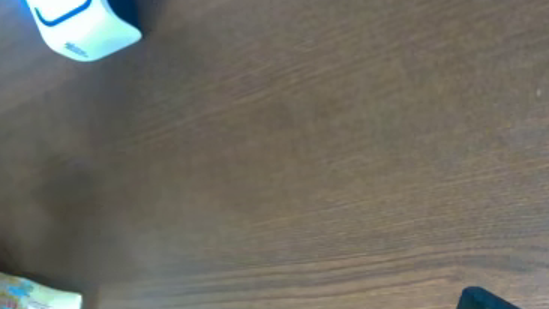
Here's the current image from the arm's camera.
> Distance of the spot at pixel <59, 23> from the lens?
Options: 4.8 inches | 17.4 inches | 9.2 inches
17.4 inches
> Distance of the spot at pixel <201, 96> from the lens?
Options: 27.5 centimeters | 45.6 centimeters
45.6 centimeters
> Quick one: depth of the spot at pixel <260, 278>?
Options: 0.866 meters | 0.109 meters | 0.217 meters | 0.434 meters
0.434 meters
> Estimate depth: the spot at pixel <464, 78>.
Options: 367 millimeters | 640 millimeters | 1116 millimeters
367 millimeters
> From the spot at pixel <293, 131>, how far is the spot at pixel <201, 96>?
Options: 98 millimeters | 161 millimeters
98 millimeters
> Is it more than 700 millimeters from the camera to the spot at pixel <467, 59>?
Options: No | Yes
No
